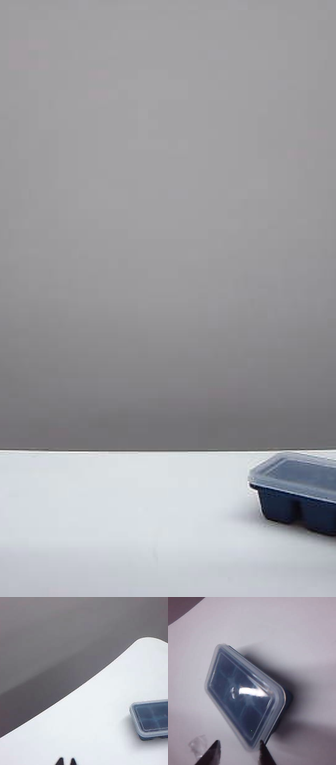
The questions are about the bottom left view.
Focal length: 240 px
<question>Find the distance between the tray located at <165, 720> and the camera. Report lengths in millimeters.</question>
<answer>408 millimeters</answer>
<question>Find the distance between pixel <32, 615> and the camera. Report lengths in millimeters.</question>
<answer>723 millimeters</answer>
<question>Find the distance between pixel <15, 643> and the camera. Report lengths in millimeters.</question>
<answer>743 millimeters</answer>
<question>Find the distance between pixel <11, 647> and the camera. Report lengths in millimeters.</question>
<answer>742 millimeters</answer>
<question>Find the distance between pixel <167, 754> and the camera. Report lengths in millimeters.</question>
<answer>400 millimeters</answer>
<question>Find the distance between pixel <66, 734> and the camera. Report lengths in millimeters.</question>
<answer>429 millimeters</answer>
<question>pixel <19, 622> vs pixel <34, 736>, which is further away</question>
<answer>pixel <19, 622></answer>
